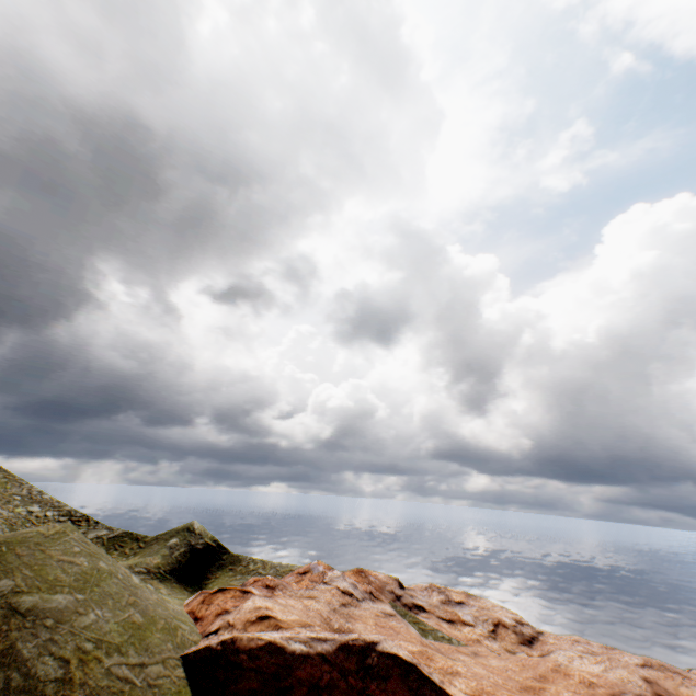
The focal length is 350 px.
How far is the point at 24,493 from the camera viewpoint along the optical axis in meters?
40.9

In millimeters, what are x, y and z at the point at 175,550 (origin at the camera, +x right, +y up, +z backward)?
(-16841, -19891, -34221)

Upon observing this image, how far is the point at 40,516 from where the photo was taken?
126 feet

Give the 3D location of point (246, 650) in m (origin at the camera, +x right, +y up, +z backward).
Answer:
(-4.91, -14.59, -16.84)

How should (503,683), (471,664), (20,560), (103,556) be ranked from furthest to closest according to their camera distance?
(471,664), (503,683), (103,556), (20,560)

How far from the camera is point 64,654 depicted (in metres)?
13.2

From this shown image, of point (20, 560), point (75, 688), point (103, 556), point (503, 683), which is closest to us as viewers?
point (75, 688)

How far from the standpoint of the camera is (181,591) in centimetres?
3005

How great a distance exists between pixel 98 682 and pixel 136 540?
28928 mm

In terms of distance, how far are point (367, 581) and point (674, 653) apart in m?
68.1

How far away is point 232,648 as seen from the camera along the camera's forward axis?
16.9 m

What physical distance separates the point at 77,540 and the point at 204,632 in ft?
28.1

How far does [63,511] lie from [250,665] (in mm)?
37025

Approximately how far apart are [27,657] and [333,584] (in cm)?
1981

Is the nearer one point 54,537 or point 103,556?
point 54,537

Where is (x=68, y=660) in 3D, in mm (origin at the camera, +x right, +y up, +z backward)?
(-10548, -11808, -13179)

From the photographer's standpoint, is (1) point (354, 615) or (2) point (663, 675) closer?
(1) point (354, 615)

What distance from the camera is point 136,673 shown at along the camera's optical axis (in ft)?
47.6

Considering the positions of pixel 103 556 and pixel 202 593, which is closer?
pixel 103 556

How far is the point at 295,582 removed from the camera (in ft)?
95.0

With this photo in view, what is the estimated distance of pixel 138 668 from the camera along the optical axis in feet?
48.4

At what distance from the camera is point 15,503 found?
38726 millimetres

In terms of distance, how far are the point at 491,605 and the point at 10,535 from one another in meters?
44.3
